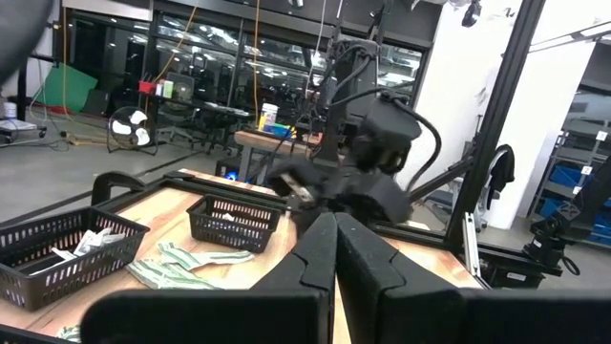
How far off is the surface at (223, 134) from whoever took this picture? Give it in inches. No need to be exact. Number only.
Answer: 150
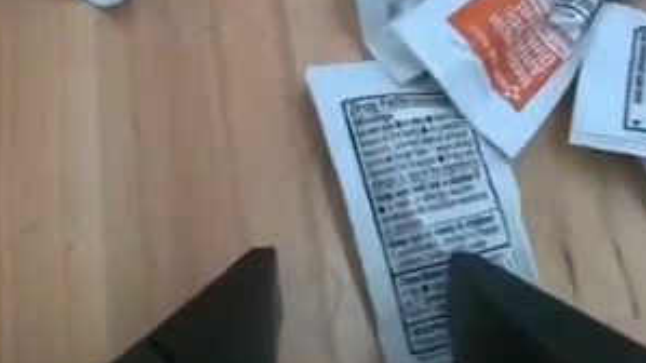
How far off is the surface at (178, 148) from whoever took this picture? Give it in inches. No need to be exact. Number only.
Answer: 4
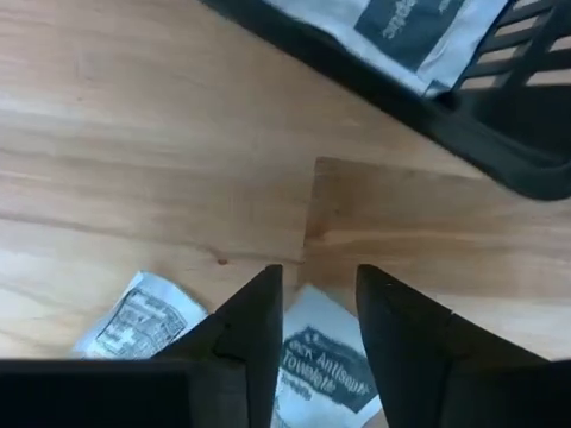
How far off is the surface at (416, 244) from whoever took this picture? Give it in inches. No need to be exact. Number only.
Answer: 4
